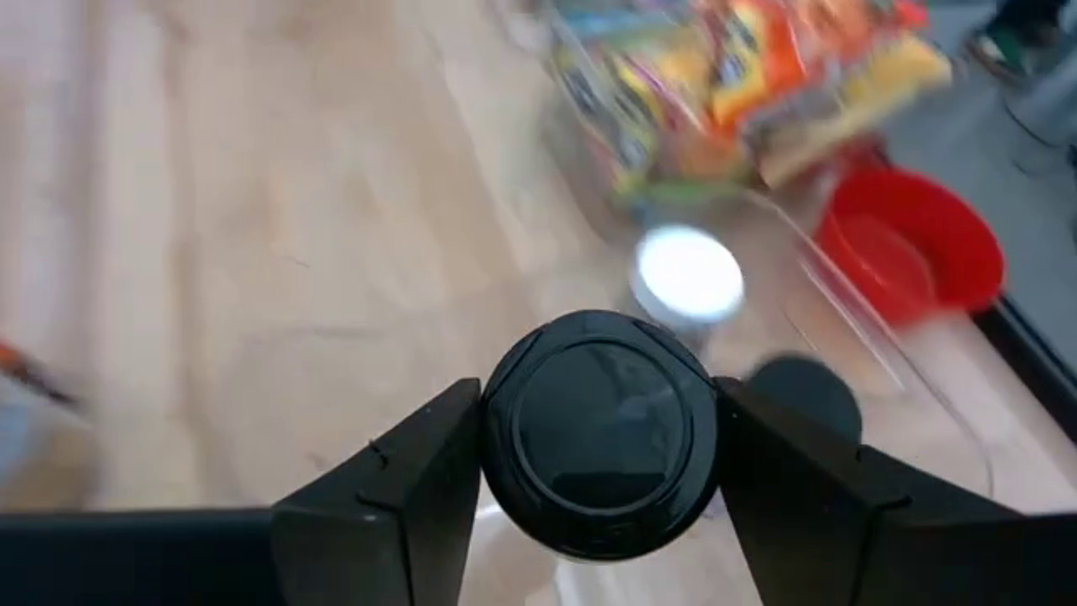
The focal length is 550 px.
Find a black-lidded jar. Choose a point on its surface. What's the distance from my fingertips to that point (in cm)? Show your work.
Where the fingertips would meet: at (592, 399), depth ≈ 10.9 cm
Black-lidded jar: at (598, 428), depth ≈ 8.9 cm
Forward = object depth - fingertip depth = 8.9 - 10.9 = -2.0 cm
Right of the fingertips ≈ -0.1 cm
Down from the fingertips ≈ 0.1 cm
Distance = sqrt(forward^2 + right^2 + down^2) = sqrt((-2.0)^2 + (-0.1)^2 + 0.1^2) = 2.0 cm
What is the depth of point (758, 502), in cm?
8.3
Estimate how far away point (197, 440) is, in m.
0.274
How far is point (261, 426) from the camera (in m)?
0.282
